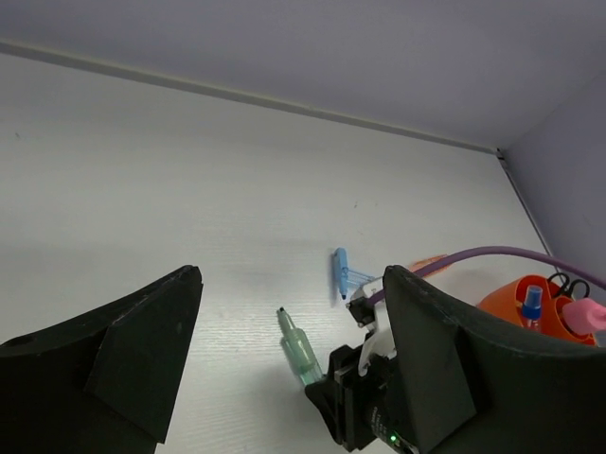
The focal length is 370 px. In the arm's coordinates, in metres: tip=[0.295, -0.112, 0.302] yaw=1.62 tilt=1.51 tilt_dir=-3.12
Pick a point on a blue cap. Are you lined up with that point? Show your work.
Blue cap: at (531, 307)
Going straight down, the gripper lands at: (188, 402)
Gap right in the picture ≈ 0.393 m
Gap up in the picture ≈ 0.120 m
Picture right, in the arm's axes = (cos(yaw), sin(yaw)) = (cos(1.62), sin(1.62)) = (-0.049, 0.999)
Picture up, in the arm's axes = (-sin(yaw), cos(yaw)) = (-0.999, -0.049)
Move = gap right × picture right + gap up × picture up = 0.393 × (-0.049, 0.999) + 0.120 × (-0.999, -0.049) = (-0.139, 0.387) m
Target = tip + move = (0.295, -0.112) + (-0.139, 0.387) = (0.156, 0.275) m
Distance to move = √((-0.139)² + 0.387²) = 0.411 m
Lined up (within 0.02 m)? 0.411 ≥ 0.02, so no
